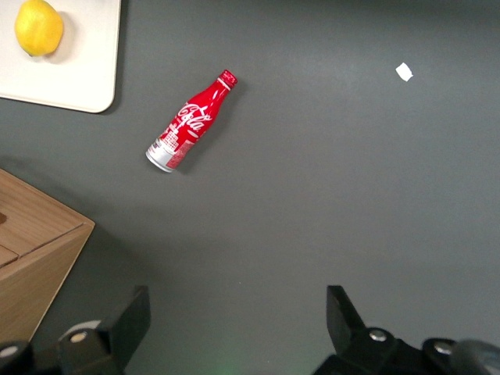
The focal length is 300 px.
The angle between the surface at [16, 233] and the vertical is 0°.
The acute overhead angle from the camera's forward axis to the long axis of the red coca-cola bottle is 42°.
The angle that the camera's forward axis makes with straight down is 11°.
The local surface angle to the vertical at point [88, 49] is 89°.
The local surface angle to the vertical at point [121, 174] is 90°.
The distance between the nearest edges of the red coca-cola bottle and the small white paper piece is 0.269 m.
